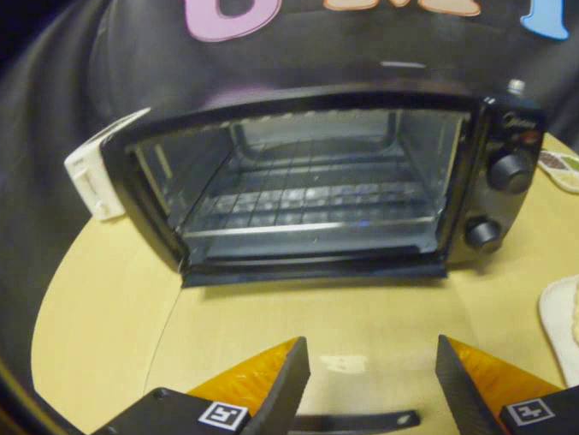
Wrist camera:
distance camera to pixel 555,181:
301 millimetres
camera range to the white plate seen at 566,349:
126 millimetres
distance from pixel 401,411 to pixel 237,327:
158 millimetres
